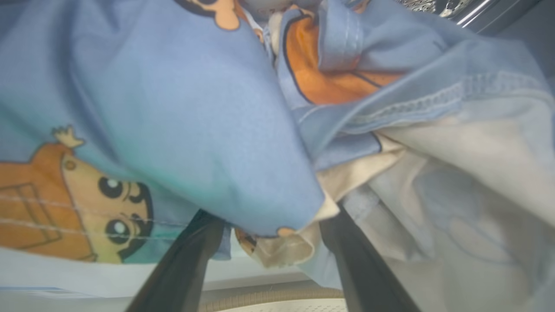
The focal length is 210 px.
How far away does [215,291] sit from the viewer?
0.755 feet

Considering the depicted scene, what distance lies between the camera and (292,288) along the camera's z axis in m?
0.24

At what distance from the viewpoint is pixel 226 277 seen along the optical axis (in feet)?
0.76

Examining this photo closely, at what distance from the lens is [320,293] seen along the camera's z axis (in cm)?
23.2

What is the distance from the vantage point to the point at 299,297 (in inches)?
9.17
